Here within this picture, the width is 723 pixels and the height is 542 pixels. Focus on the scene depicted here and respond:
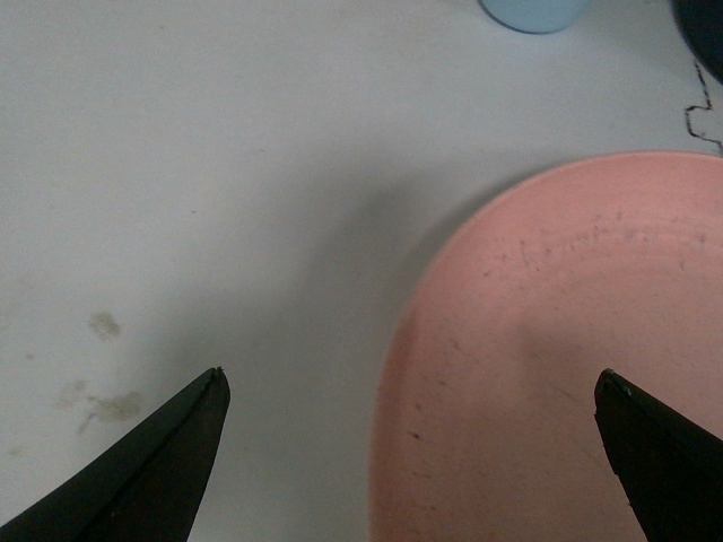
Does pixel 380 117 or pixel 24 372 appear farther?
pixel 380 117

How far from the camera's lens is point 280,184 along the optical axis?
0.631 feet

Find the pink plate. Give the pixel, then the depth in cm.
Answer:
[565,351], 16.1 cm

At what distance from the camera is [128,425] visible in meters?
0.152

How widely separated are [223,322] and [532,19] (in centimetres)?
21.0

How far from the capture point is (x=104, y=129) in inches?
7.88

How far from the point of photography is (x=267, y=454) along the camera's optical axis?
5.89 inches

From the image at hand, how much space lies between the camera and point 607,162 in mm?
166

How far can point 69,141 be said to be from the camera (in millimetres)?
197

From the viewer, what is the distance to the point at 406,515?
132 mm

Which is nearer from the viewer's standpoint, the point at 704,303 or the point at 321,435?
the point at 321,435

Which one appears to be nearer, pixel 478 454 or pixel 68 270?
pixel 478 454

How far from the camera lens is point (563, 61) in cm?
23.0

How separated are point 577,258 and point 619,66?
0.127 meters

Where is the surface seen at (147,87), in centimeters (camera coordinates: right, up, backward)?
(-10.1, 9.0, -21.1)

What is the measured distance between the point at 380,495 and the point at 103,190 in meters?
0.162

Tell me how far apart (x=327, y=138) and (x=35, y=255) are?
0.128 metres

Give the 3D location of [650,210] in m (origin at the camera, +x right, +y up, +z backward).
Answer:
(0.114, 0.027, -0.176)
